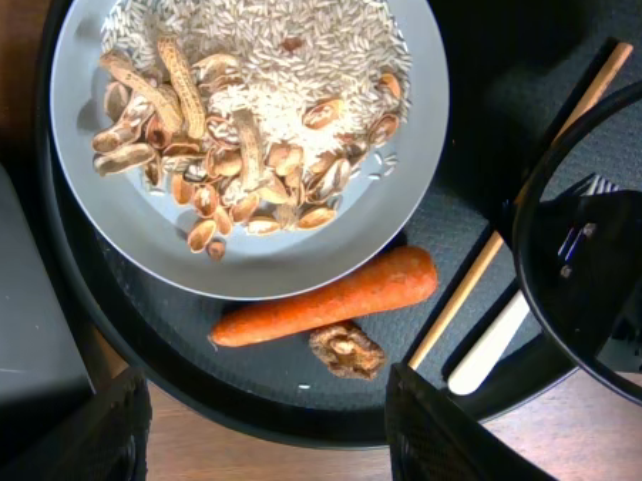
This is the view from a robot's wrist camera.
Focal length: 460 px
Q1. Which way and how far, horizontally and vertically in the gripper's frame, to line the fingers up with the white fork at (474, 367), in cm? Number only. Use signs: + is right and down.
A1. [13.4, 14.4]

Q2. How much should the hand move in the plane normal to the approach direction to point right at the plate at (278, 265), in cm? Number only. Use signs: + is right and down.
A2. [0.4, 6.2]

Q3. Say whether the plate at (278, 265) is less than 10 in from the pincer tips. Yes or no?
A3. Yes

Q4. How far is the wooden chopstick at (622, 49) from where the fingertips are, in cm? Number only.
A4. 26.8

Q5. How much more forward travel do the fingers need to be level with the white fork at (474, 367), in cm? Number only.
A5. 16.0

